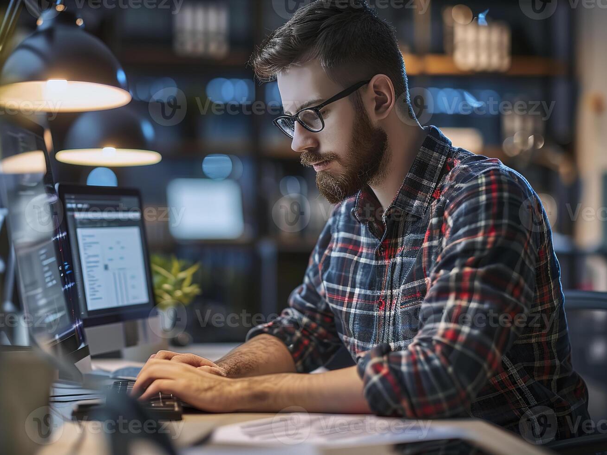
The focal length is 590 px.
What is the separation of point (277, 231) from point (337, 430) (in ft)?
8.23

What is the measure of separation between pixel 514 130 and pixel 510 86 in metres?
0.28

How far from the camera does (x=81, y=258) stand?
1.22 metres

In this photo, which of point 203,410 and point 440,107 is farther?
point 440,107

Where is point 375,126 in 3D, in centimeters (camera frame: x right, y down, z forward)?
(15, -21, 122)

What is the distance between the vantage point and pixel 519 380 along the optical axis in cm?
107

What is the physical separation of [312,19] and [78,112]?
3.86 feet

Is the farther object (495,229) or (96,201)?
(96,201)

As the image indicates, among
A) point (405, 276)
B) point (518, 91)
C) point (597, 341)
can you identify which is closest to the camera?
point (405, 276)

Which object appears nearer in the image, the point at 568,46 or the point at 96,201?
the point at 96,201

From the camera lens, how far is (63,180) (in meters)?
2.37

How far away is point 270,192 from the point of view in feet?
10.7

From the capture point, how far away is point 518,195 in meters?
1.00

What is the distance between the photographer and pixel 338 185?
1.25 meters

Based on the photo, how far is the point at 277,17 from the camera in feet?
10.8

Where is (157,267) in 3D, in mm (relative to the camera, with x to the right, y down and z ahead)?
(-404, 110, 1609)

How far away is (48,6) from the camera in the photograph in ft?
5.67

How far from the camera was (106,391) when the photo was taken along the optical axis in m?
0.52

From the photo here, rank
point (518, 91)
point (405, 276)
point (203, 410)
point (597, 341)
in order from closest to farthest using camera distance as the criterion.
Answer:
point (203, 410) → point (405, 276) → point (597, 341) → point (518, 91)

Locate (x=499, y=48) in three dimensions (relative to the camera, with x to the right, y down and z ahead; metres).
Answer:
(1.07, -0.98, 3.33)

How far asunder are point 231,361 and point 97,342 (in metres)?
0.31

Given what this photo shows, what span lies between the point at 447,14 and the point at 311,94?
7.90 ft

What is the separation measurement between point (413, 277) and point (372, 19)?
0.55 metres
